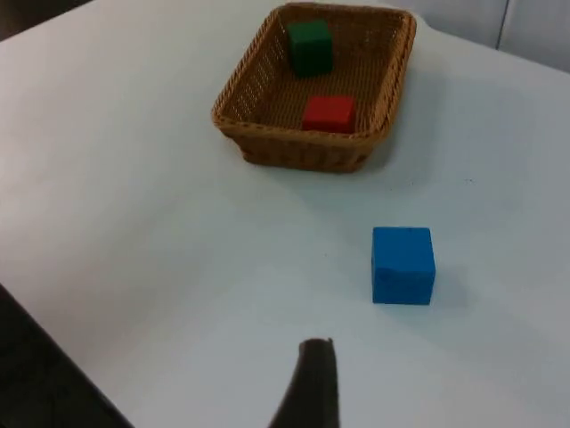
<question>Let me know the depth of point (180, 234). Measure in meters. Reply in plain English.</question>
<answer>Point (180, 234) appears at a camera distance of 0.554 m.</answer>
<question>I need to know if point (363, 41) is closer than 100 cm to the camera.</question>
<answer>yes</answer>
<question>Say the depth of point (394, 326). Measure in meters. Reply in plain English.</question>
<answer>The depth of point (394, 326) is 0.462 m.</answer>
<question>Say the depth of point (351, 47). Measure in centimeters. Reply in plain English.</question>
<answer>Looking through the camera, point (351, 47) is about 74.5 cm away.</answer>
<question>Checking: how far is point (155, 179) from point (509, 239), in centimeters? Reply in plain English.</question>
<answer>Point (155, 179) and point (509, 239) are 37.8 cm apart.</answer>
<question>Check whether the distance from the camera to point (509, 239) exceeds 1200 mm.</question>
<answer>no</answer>
